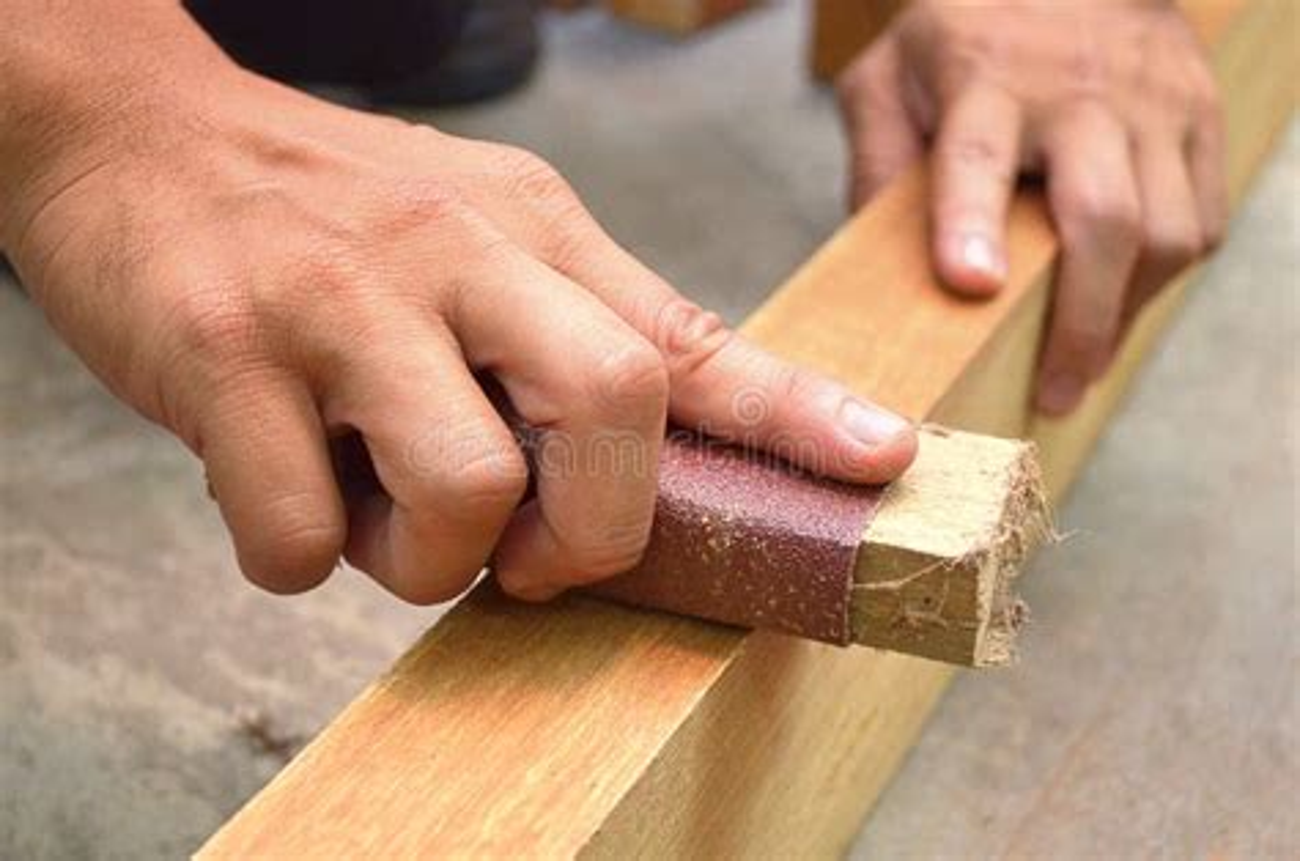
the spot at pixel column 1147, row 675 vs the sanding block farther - The spot at pixel column 1147, row 675.
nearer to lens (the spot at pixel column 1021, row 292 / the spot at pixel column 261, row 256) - The spot at pixel column 261, row 256.
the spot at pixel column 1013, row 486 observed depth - 423 mm.
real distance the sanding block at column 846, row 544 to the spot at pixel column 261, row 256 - 114 mm.
